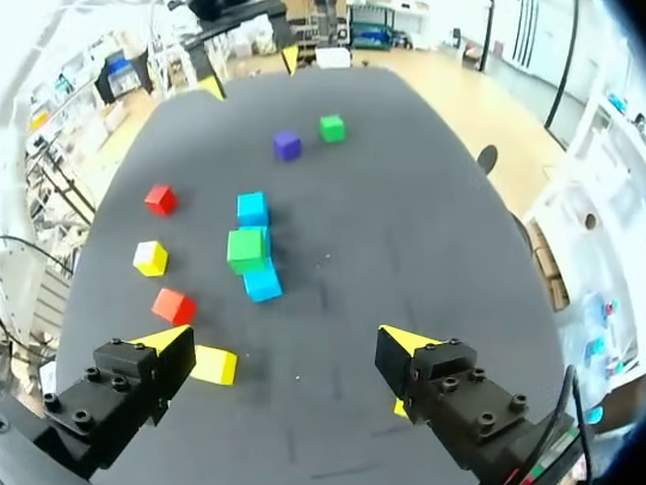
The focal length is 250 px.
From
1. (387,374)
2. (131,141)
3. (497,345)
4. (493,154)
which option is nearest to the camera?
(387,374)

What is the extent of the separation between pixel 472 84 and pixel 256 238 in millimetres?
3855

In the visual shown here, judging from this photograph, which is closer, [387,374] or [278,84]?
[387,374]

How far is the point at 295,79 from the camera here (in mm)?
532

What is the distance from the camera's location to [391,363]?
90 mm

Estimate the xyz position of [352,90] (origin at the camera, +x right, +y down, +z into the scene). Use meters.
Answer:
(0.076, -0.341, 0.491)

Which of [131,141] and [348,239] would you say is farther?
[131,141]

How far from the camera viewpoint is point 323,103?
0.454 meters

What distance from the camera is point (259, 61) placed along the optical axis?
8.754ft

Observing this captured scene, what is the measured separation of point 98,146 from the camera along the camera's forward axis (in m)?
1.858

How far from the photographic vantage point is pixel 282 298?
24.6cm

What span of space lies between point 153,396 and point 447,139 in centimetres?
50.3

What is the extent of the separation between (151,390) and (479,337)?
280 mm

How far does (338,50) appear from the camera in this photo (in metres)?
2.068

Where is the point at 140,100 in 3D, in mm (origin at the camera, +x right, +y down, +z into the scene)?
(-2510, -2036, 2441)

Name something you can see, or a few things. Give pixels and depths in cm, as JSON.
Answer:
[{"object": "red cube", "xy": [173, 305], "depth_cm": 20.6}]

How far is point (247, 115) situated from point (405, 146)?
304 mm

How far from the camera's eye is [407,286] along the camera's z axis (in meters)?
0.252
